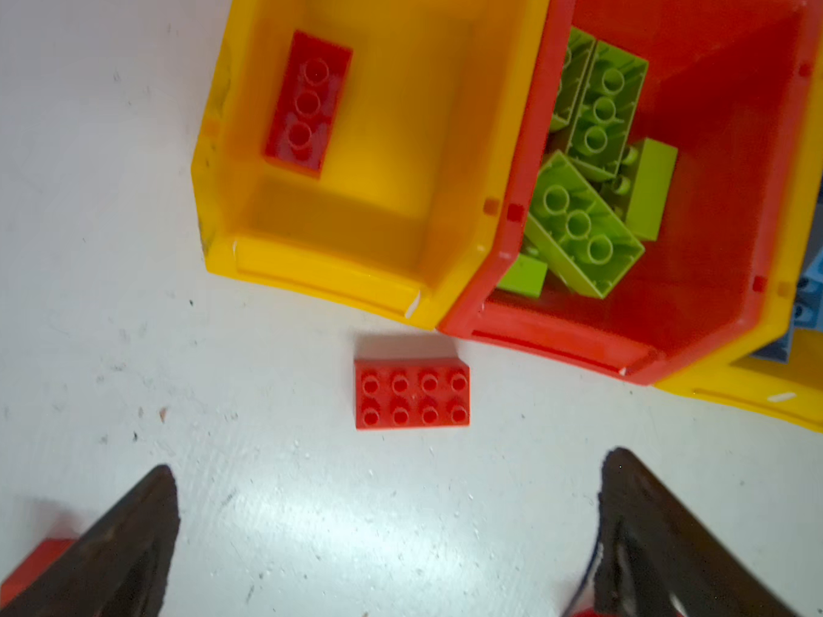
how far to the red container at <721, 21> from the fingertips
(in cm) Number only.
25.5
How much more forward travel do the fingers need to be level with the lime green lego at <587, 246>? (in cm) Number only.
11.7
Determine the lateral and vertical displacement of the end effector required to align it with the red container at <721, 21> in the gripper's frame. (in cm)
right by 17.7 and up by 9.6
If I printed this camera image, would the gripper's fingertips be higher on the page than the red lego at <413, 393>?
no
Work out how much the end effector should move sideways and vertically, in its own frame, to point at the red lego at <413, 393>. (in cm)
right by 3.5 and down by 7.4
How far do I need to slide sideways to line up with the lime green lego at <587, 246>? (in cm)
right by 11.6
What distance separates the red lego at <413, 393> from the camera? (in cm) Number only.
22.4
